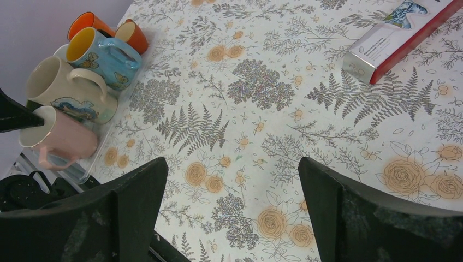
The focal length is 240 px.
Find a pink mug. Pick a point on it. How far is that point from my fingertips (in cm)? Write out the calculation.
Where the fingertips would meet: pixel (232, 162), depth ≈ 14.9 cm
Pink mug: pixel (63, 138), depth ≈ 43.2 cm
Ahead = object depth - fingertip depth = 43.2 - 14.9 = 28.3 cm
Right of the fingertips ≈ -31.4 cm
Down from the fingertips ≈ -0.9 cm
Straight-line distance = √(ahead² + right² + down²) = √(28.3² + (-31.4)² + (-0.9)²) = 42.3 cm
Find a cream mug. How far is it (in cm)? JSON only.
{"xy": [61, 87], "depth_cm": 41.5}
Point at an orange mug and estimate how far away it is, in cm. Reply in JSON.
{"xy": [129, 33], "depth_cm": 51.3}
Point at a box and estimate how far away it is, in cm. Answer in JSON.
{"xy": [394, 36], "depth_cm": 29.5}
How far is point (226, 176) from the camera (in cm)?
37.0
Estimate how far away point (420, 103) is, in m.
0.297
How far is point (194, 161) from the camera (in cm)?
40.3
